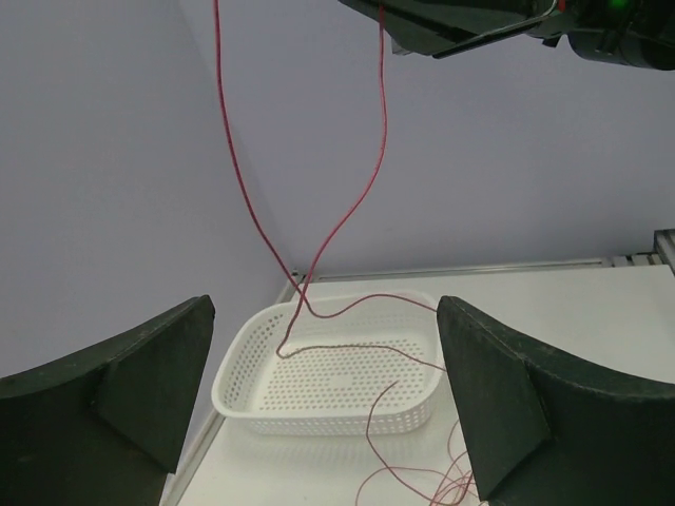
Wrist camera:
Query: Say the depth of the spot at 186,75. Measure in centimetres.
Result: 71.7 centimetres.
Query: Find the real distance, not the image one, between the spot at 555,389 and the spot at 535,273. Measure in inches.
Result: 29.9 inches.
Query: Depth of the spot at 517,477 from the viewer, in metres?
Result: 0.085 metres.
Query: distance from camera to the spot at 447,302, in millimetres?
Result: 138 millimetres.
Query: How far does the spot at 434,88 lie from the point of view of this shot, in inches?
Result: 27.1 inches.
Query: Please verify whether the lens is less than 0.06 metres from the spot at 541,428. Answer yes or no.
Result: No.
